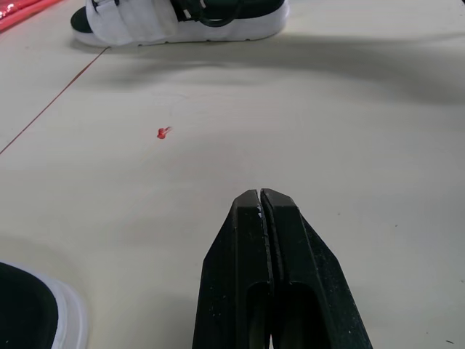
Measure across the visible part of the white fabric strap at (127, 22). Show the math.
True span: about 9.3 cm
Edge pixels: (89, 22), (177, 22)
Span in pixels = 177 - 89 = 88 px
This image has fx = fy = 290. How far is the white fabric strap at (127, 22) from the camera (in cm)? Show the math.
Depth = focal length * true span / span in pixels = 290 * 9.3 / 88 = 30.6 cm
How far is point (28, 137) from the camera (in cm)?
22.8
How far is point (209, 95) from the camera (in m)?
0.239
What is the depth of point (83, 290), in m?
0.136
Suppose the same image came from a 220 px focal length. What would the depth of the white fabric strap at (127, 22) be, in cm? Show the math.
Depth = focal length * true span / span in pixels = 220 * 9.3 / 88 = 23.3 cm
